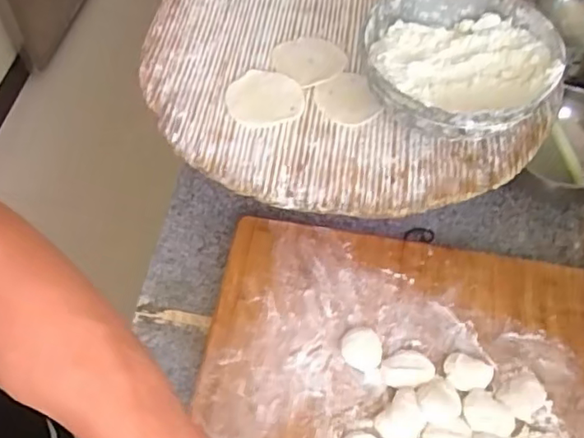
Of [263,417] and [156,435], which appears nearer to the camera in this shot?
[156,435]

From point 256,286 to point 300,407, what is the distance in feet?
0.411

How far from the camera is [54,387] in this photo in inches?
13.36

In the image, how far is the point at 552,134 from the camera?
590 millimetres

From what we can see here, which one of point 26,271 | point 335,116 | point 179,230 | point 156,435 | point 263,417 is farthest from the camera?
point 179,230

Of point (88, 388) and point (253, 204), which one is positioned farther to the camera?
point (253, 204)

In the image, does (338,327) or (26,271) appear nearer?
(26,271)

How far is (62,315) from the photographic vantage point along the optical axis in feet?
1.098

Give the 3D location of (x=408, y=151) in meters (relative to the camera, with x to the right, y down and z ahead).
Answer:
(0.107, -0.062, 0.552)

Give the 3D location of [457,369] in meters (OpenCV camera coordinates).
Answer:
(0.147, 0.134, 0.536)

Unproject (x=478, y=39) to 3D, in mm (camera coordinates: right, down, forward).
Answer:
(169, -163, 550)

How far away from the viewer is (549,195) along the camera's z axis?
67.1cm

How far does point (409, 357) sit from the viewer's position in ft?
1.788

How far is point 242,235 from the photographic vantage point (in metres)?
0.616

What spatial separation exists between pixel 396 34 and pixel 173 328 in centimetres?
35.4

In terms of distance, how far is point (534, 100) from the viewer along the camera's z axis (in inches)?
19.17

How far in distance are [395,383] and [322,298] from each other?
0.105 metres

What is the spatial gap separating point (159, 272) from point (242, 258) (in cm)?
9.0

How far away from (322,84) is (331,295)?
0.210m

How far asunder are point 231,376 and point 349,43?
0.355 metres

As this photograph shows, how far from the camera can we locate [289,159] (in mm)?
547

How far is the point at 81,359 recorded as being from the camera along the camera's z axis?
13.46 inches

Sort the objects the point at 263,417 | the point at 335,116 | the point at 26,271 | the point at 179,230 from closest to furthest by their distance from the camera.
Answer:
the point at 26,271, the point at 263,417, the point at 335,116, the point at 179,230
